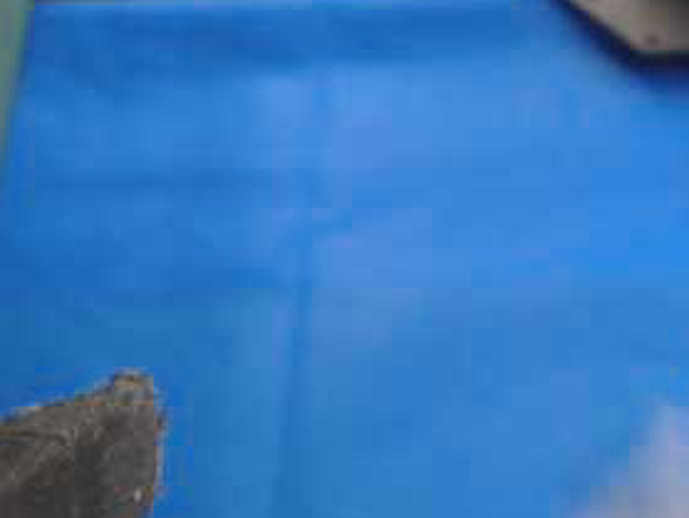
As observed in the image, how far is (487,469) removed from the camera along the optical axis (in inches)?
25.02

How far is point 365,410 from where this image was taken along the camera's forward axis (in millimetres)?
658

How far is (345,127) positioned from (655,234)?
15.3 centimetres

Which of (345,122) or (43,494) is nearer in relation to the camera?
(43,494)

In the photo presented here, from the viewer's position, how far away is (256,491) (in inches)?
25.47

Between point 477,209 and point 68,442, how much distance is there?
56.6 centimetres

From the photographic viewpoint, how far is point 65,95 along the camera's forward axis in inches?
30.29

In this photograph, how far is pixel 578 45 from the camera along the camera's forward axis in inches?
28.38

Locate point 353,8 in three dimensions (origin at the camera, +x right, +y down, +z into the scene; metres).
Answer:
(0.004, -0.119, 0.759)

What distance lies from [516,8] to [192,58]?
15.6cm

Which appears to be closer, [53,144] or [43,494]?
[43,494]

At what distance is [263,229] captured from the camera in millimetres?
712

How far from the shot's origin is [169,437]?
0.665m

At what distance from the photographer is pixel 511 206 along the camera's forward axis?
695 mm

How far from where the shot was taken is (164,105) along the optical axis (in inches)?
29.72

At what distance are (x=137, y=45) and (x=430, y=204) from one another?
175 millimetres

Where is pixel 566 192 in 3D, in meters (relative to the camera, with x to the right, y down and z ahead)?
(0.097, -0.029, 0.692)

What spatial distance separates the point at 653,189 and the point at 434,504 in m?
0.171

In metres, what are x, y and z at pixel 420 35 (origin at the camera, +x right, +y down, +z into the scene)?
(0.036, -0.104, 0.746)

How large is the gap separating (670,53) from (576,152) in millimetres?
59

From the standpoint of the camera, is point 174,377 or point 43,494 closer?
point 43,494
